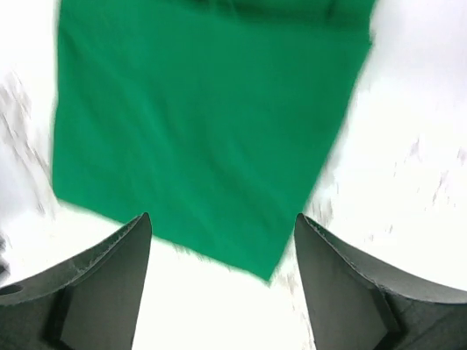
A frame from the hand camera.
Operator: Looking down the gripper's axis, how far ahead of the tips is the green cloth located at 207,76?
Robot: Around 12.8 centimeters forward.
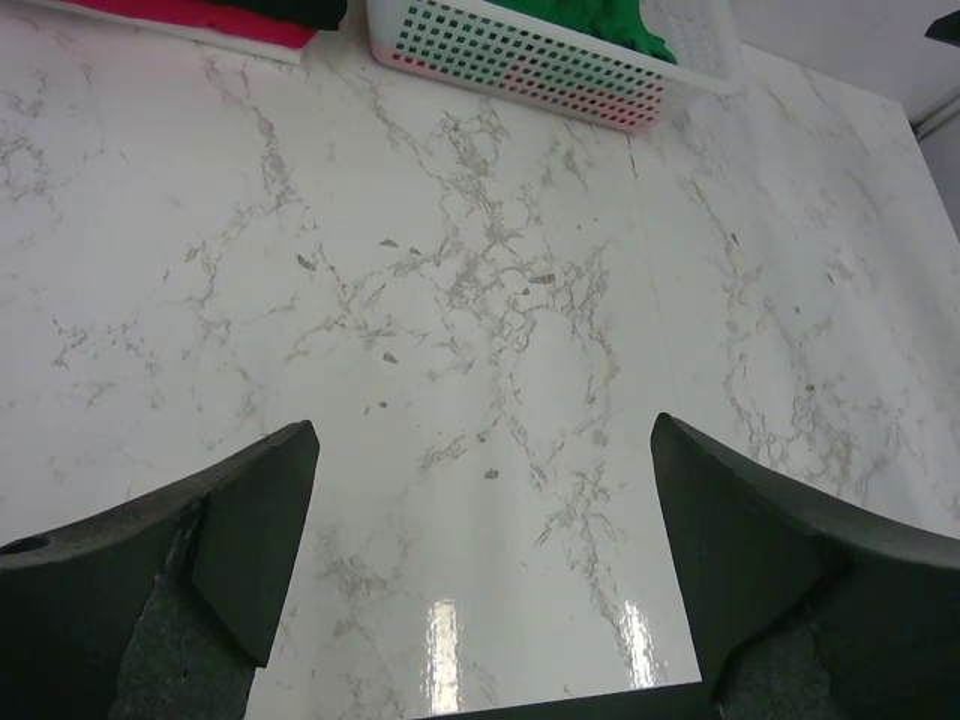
Operator: Looking down the gripper's axis, how far ahead of the tips is the basket located at 471,44?
Robot: Around 40.2 centimeters forward.
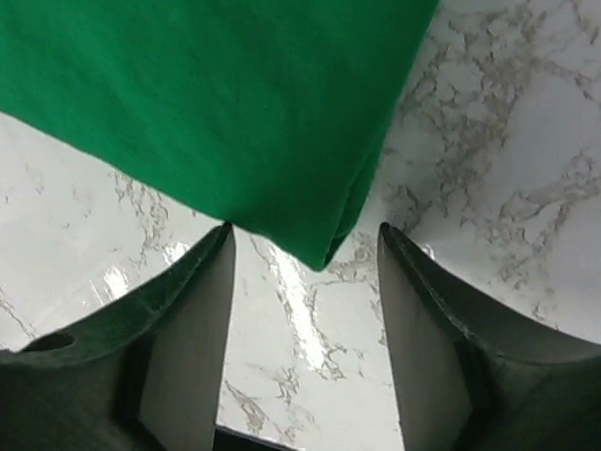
Operator: Looking down the gripper's axis, how far ahead of the tips is the green cloth located at 201,7?
Robot: Around 2.0 centimeters forward.
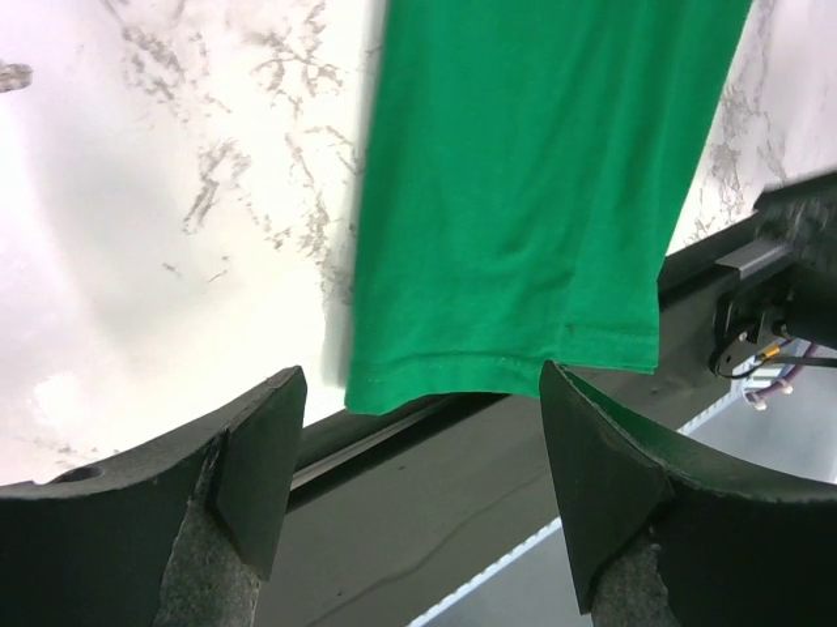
Operator: Looking down the gripper's axis, how far ahead of the tips is the green cloth located at 539,131?
Robot: Around 12.2 centimeters forward.
